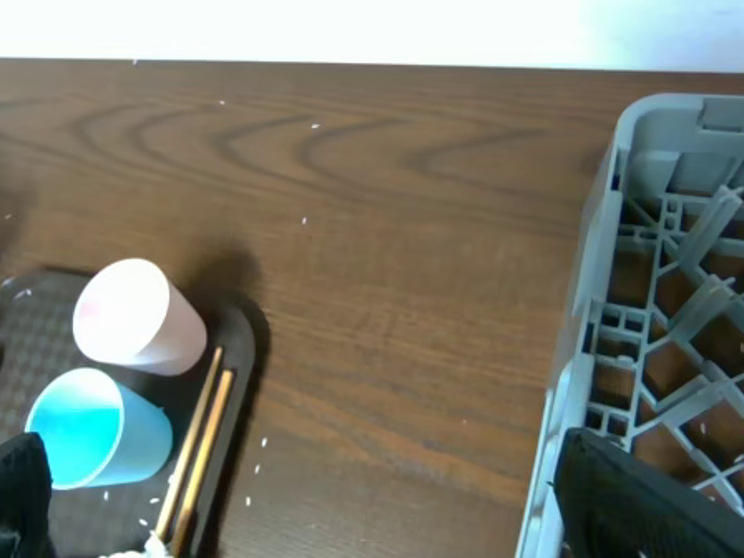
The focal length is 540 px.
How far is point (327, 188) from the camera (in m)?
0.47
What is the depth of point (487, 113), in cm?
45.5
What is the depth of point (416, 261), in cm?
42.1
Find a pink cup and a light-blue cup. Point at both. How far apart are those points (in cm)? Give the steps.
Pink cup: at (137, 321), depth ≈ 38.4 cm
Light-blue cup: at (118, 437), depth ≈ 33.9 cm
Offset across the image ≈ 7.0 cm
Depth offset = 38.4 − 33.9 = 4.5 cm
Distance = √(offset across the image² + depth offset²) = √(7.0² + 4.5²) = 8.3 cm
